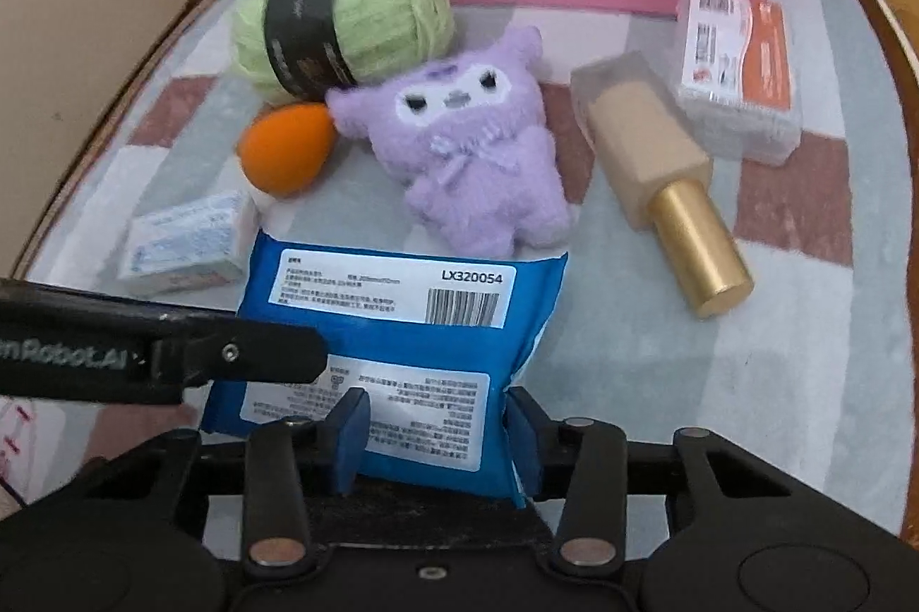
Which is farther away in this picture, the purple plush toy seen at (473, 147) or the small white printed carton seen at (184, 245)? the small white printed carton
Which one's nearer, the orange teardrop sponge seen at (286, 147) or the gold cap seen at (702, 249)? the gold cap
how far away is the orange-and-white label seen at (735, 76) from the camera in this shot 6.9 inches
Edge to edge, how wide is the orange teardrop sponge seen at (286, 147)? 1.9 inches
